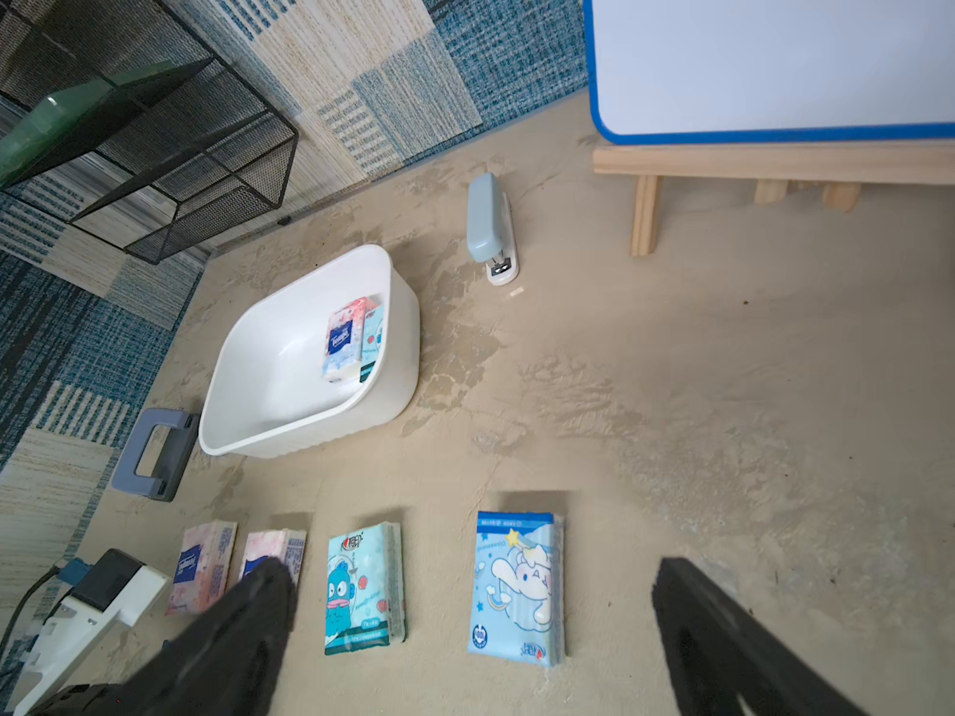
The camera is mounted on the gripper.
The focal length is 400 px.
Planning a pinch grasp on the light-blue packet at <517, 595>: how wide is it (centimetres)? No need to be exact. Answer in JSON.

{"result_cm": 5}

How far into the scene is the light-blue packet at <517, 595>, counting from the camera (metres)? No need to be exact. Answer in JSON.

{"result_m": 0.23}

